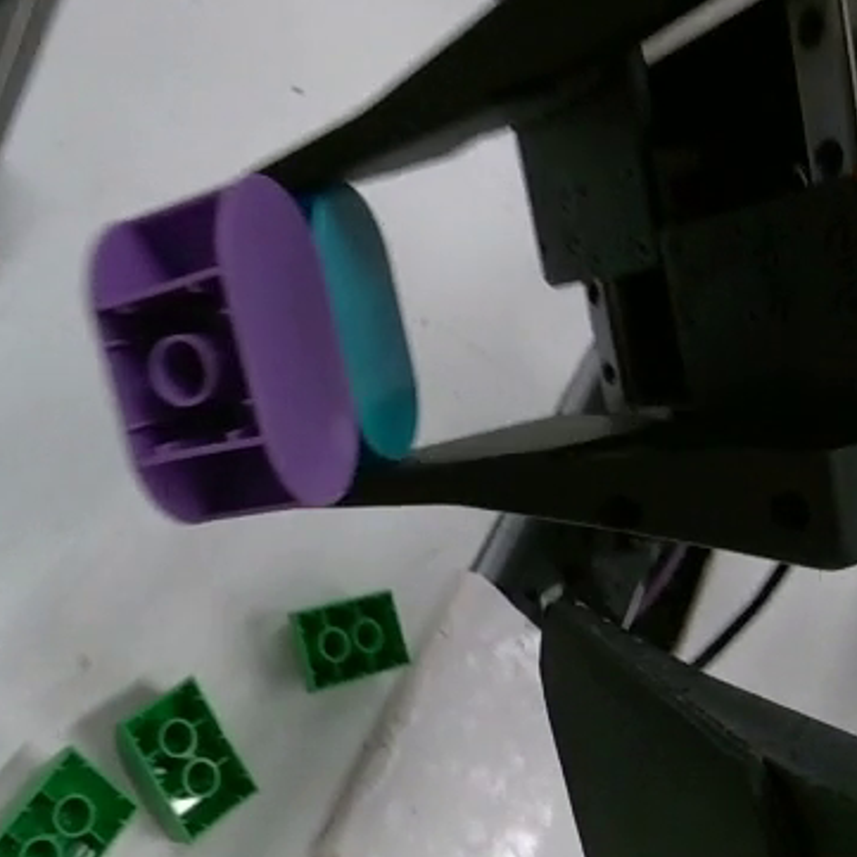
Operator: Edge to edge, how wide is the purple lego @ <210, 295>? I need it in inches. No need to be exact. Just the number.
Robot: 2
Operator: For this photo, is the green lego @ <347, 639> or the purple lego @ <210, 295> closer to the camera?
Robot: purple lego
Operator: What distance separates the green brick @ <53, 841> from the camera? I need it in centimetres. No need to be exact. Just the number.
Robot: 29
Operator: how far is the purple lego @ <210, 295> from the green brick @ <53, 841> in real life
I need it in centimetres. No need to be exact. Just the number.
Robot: 19
